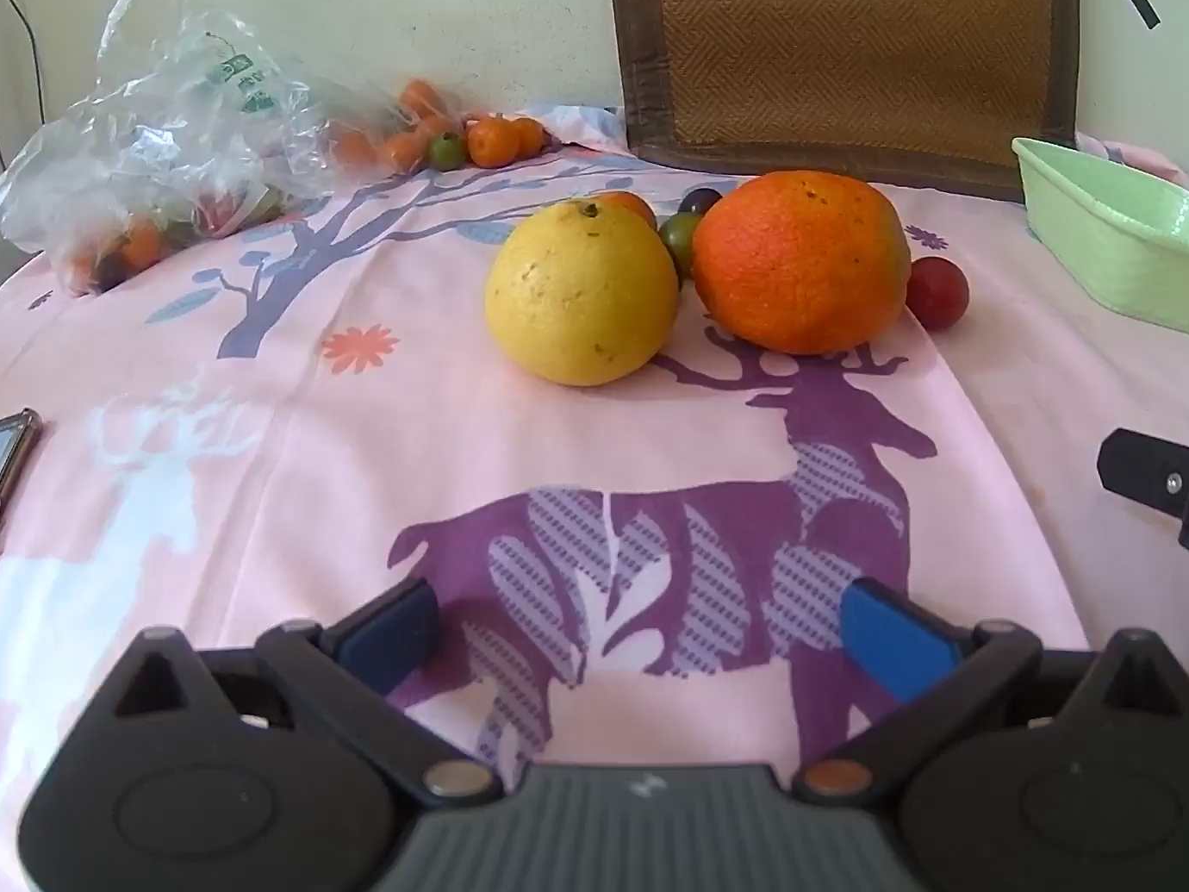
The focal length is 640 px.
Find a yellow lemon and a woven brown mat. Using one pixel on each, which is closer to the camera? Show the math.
Yellow lemon: pixel (582, 293), depth ≈ 18.6 cm
Woven brown mat: pixel (839, 9), depth ≈ 39.1 cm
Compare the depths: 18.6 < 39.1
Closer: yellow lemon
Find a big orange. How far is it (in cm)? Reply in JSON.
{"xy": [800, 260], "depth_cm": 18.8}
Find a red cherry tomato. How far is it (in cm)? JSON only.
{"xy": [938, 290], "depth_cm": 23.2}
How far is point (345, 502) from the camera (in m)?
0.175
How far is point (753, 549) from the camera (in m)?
0.165
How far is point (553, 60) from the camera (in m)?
0.447
